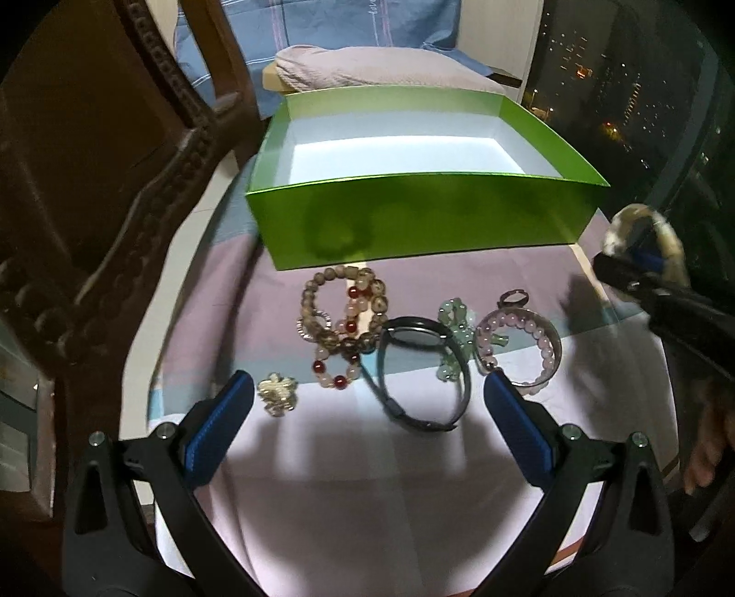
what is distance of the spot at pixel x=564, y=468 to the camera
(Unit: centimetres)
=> 4.9 centimetres.
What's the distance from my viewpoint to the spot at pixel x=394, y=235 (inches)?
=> 7.4 inches.
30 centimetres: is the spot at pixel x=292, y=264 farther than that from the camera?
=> No.
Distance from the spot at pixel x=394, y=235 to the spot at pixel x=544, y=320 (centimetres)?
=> 12.2 centimetres.
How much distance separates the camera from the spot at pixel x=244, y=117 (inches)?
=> 8.5 inches.
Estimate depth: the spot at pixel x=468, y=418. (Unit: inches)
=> 5.6 inches.
